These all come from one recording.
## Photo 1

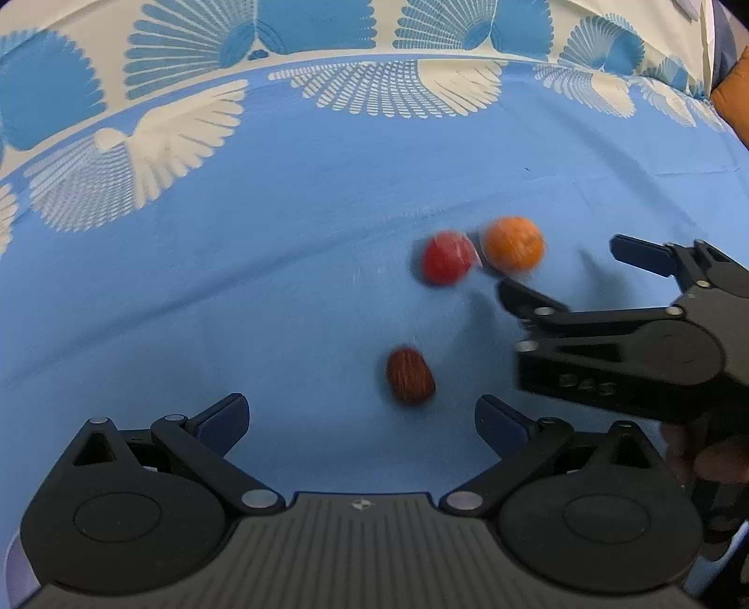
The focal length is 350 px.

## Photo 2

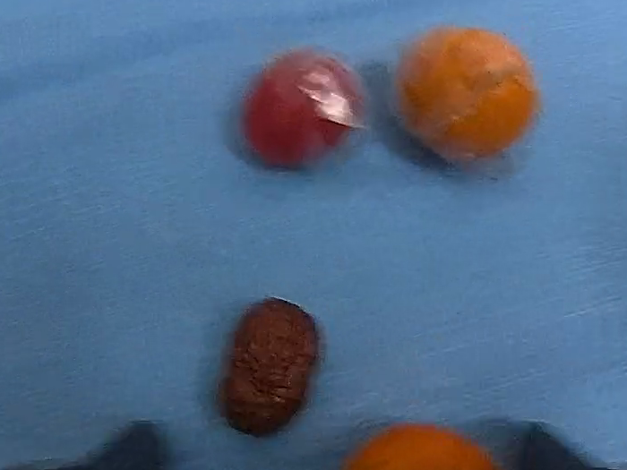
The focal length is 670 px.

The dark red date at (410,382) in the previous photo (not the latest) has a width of 2.2 cm.
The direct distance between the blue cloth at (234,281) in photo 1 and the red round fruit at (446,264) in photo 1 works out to 12.5 cm.
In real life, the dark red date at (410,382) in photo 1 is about 3.1 cm long.
